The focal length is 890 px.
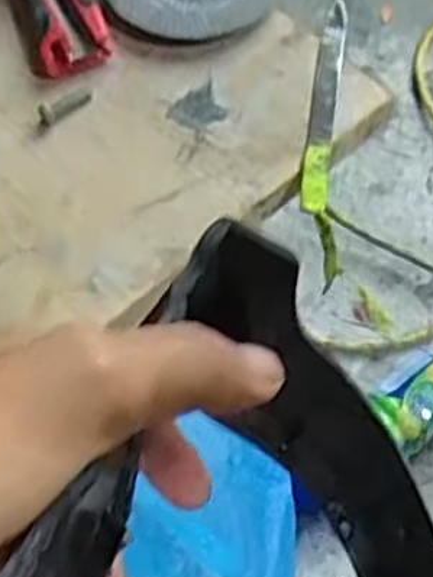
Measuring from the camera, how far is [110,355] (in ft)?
0.57

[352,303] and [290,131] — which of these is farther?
[352,303]

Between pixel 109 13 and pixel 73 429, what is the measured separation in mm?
367

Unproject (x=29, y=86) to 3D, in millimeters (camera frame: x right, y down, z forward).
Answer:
(-95, -102, 477)

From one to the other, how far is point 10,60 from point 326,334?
0.42m

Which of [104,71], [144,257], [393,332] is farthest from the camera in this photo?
[393,332]

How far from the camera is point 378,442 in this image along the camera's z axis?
32.1 cm

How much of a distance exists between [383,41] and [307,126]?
23.16 inches

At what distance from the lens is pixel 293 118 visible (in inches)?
18.07

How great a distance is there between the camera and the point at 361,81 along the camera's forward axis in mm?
472

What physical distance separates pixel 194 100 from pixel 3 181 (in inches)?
4.09

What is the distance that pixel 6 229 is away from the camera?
0.43 metres

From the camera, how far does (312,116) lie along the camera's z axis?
18.15 inches

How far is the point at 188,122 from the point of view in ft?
1.51

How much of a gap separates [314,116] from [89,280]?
14.4 cm

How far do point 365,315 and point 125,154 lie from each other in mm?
422

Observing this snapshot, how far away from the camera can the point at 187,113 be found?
46.4cm

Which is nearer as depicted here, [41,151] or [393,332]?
[41,151]

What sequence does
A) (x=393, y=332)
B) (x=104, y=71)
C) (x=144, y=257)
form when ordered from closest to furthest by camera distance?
(x=144, y=257) < (x=104, y=71) < (x=393, y=332)

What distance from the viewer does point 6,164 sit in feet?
1.49

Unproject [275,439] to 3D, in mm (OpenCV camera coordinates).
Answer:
(22, 57, 329)

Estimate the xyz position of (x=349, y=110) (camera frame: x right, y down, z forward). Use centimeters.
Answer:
(6.8, -8.8, 45.8)
